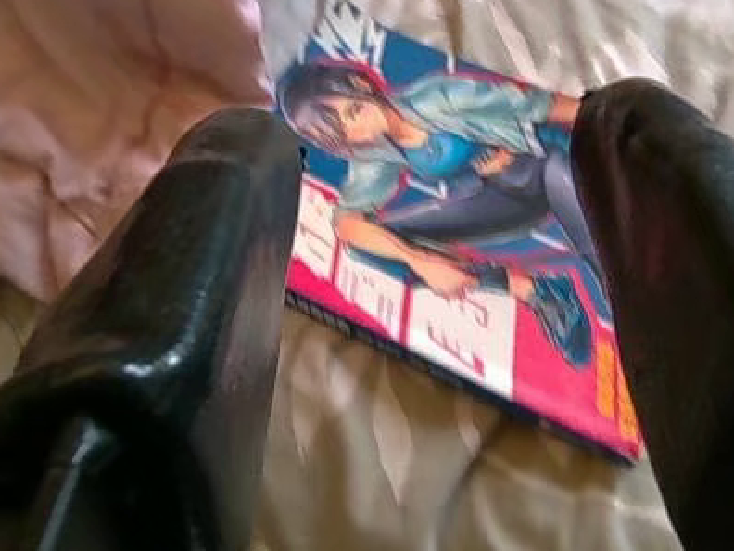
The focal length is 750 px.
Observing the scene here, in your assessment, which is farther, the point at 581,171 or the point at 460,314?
the point at 460,314

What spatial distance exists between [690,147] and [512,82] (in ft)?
0.982

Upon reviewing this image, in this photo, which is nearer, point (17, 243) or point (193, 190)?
point (193, 190)

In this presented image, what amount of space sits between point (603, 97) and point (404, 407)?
216 millimetres

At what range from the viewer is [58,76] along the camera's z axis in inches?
12.41

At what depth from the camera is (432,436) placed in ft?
0.944

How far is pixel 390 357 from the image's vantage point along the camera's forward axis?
0.299 meters

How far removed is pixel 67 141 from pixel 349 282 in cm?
12.9

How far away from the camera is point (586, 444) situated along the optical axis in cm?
27.7

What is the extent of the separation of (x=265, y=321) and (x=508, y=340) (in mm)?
225

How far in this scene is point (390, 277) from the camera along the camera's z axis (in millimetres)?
307

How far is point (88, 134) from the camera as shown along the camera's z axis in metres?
0.312

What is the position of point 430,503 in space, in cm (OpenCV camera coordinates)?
(2.4, 8.5, 28.1)

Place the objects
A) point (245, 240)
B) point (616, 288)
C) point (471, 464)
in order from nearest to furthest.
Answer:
point (245, 240) < point (616, 288) < point (471, 464)

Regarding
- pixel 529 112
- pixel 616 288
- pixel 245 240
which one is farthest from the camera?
pixel 529 112

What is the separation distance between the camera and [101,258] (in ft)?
0.221

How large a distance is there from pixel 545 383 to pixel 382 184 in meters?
0.112

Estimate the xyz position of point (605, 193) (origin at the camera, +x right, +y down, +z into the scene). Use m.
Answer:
(0.029, -0.010, 0.088)

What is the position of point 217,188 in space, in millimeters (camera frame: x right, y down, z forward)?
(-14, -8, 71)

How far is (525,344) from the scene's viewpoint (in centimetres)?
29.2

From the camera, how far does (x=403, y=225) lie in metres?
0.319

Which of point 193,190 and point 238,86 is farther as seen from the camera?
point 238,86

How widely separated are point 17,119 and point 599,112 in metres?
0.286
